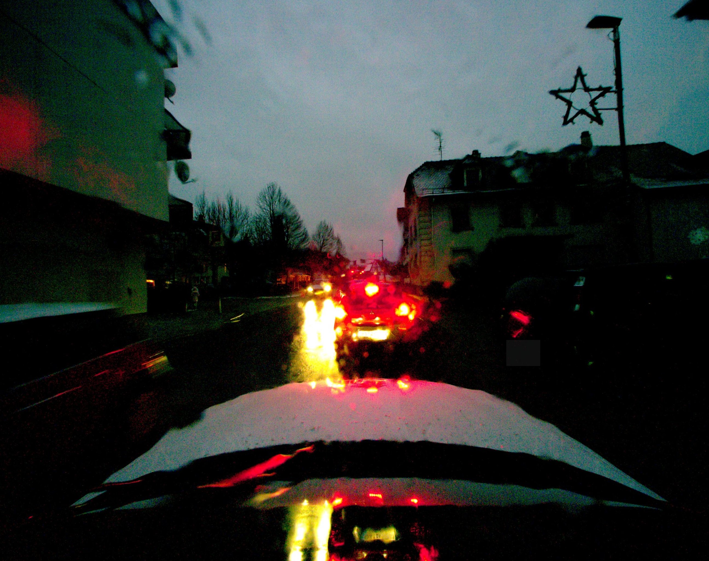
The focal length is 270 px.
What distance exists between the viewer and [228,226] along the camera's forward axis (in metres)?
13.2

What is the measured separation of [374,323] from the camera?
526 cm

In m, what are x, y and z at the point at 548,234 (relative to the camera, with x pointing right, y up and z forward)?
(10.85, 2.52, 15.23)

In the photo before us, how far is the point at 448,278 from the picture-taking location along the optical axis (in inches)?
667

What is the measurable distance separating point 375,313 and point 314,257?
33.2 metres

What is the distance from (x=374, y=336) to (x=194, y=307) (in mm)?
13481

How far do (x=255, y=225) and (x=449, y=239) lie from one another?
1819cm

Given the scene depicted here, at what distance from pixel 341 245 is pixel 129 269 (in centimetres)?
4349

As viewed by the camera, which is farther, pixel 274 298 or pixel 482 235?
pixel 274 298

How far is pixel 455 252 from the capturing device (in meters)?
17.1

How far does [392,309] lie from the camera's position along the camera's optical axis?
212 inches

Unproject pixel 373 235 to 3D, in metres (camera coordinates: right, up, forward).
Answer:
(0.29, 0.89, 5.50)

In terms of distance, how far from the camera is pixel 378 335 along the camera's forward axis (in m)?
5.19

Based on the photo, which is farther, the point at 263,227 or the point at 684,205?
the point at 263,227

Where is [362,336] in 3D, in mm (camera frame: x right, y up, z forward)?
(66, -1117, 5211)

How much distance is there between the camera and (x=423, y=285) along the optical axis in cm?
1726

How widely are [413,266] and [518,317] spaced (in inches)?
754

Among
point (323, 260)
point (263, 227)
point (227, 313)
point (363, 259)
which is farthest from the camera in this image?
point (363, 259)

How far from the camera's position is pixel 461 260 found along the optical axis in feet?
56.1

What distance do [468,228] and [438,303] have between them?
5545 millimetres

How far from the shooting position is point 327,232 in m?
47.9

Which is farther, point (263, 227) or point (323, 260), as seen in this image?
point (323, 260)

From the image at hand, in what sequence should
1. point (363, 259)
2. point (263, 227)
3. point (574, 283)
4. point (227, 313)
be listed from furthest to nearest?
point (363, 259) → point (263, 227) → point (227, 313) → point (574, 283)
